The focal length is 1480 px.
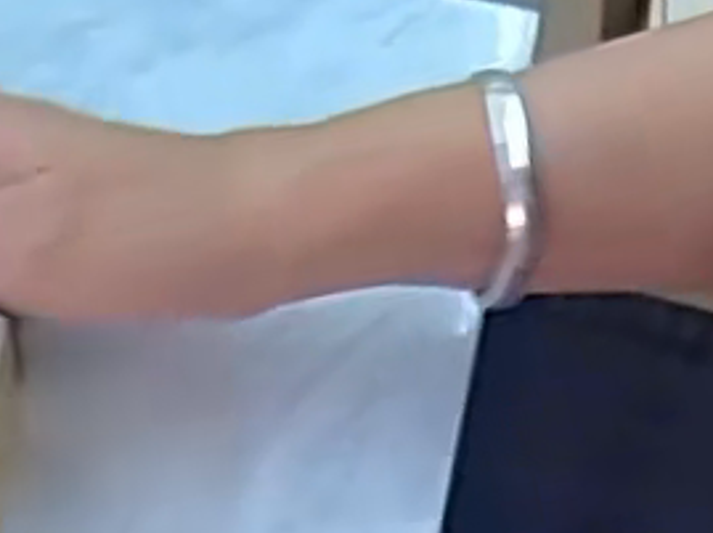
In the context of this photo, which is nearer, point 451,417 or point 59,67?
point 451,417

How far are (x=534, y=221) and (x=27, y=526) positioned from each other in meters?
0.152

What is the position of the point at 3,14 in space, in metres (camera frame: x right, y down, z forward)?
(-0.121, -0.087, 0.499)

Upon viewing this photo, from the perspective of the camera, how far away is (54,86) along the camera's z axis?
48.8 cm

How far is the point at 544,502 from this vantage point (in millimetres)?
1023

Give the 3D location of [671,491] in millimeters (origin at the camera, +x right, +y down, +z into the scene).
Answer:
(207, 148, 1027)

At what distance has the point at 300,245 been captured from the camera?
1.201 feet

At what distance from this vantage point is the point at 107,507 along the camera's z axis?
0.393m

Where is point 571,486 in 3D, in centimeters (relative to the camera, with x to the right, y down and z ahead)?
(14.1, 14.5, 102.3)

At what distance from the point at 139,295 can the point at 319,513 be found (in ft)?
0.272

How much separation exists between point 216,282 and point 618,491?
27.82 inches

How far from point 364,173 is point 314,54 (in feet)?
0.493

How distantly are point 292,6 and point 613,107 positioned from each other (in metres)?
0.181

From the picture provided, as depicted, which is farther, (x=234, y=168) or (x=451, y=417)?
(x=451, y=417)

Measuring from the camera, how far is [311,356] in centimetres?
42.7

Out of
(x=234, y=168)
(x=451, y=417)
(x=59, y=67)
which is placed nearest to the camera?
(x=234, y=168)

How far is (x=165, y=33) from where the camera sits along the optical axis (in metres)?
0.501

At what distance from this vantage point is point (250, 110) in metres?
0.492

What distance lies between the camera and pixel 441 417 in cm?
41.9

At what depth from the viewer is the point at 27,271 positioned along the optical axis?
0.348 m

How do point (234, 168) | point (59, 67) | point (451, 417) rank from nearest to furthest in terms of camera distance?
point (234, 168) < point (451, 417) < point (59, 67)

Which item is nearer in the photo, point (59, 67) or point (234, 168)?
point (234, 168)

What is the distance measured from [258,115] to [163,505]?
0.151 metres
